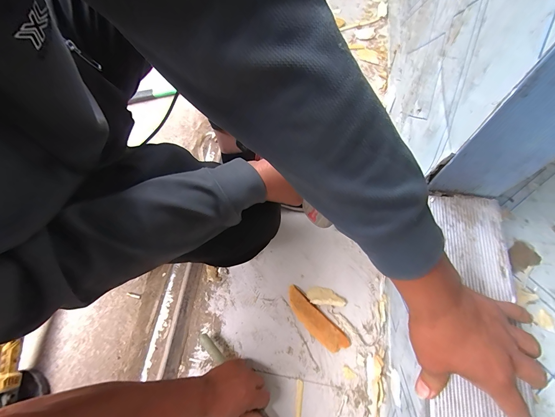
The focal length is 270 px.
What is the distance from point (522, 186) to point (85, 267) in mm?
704

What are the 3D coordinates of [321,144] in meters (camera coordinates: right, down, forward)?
(0.029, -0.042, 0.177)

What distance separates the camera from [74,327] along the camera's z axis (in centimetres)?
62.3

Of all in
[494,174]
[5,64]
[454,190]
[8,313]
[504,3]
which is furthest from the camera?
[454,190]

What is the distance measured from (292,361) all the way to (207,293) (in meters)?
0.22

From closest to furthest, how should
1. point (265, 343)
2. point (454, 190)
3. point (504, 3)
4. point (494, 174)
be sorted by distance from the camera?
point (504, 3) < point (494, 174) < point (454, 190) < point (265, 343)

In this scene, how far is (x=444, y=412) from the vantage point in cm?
29.6

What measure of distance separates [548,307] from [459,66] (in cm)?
39.6

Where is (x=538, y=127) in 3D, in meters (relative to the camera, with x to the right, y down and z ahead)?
(0.248, -0.077, 0.256)

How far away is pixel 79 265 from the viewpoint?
0.880ft

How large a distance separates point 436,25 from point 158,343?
77.2cm

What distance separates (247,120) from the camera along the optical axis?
0.18 m

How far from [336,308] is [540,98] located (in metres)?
0.43

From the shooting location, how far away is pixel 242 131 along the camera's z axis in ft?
0.63

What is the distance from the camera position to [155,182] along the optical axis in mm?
345

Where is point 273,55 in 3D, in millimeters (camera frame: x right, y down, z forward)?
(-2, -86, 153)

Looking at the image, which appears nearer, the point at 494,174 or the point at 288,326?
the point at 494,174

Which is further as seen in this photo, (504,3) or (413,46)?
(413,46)

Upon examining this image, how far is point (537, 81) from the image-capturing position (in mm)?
216

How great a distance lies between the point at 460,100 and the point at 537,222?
1.077 ft

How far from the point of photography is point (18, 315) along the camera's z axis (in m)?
0.24

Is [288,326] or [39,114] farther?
[288,326]

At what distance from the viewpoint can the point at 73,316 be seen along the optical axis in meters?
0.64
